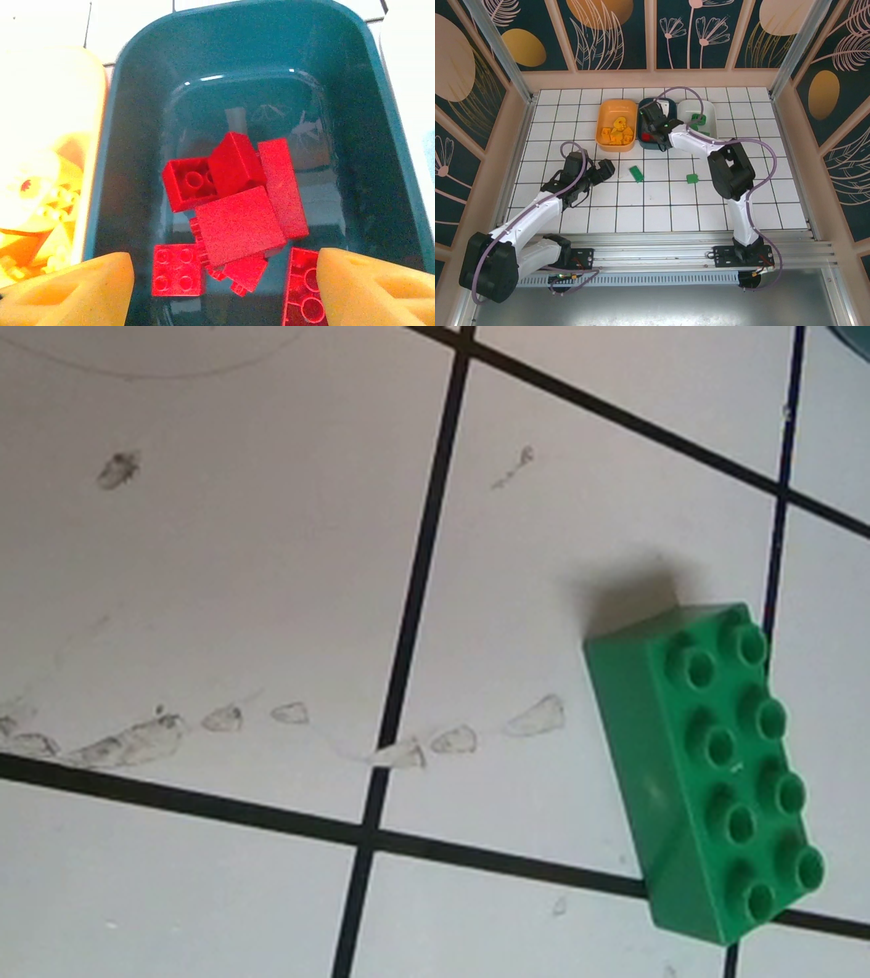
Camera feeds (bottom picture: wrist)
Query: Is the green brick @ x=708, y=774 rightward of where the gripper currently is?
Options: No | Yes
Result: Yes
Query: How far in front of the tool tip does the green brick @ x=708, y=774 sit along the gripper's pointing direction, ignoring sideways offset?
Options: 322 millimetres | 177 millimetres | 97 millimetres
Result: 97 millimetres
